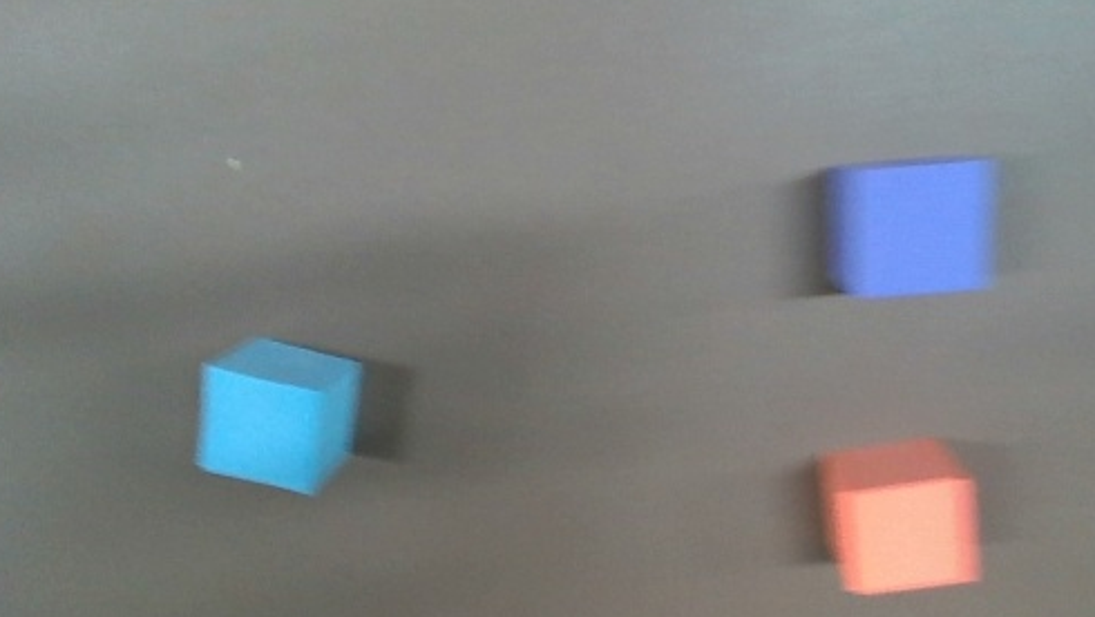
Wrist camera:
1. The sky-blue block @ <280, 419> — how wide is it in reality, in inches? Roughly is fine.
Around 4 in.
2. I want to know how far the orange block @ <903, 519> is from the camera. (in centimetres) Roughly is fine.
Around 45 cm.
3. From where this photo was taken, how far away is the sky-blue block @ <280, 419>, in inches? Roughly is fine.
Around 18 in.
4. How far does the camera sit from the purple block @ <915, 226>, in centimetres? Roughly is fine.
Around 40 cm.
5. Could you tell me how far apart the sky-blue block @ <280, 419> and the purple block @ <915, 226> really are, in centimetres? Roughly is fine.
Around 33 cm.
